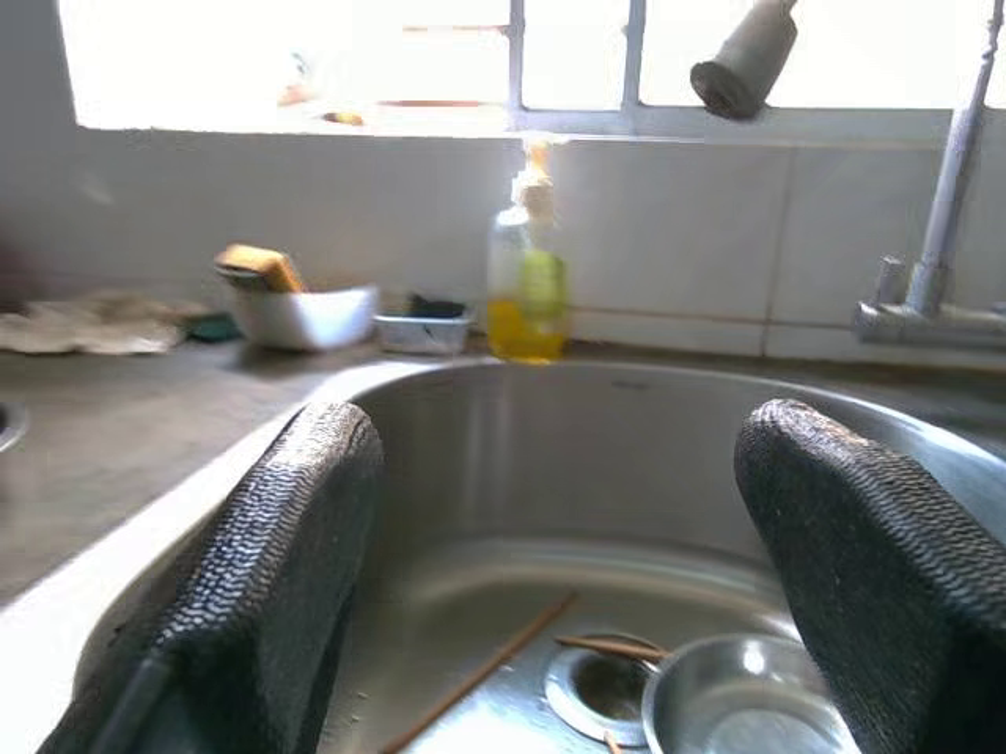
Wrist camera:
which direction does the small steel bowl at pixel (731, 695) need to be dragged to reach the soap bottle, right or left?
Answer:
Left
Is the soap bottle too wide to be grasped by fingers that can open only to 2 inches?
Answer:
Yes
Which vertical direction in the image is the soap bottle from the small steel bowl at pixel (731, 695)? Answer up or down.
Answer:
Up
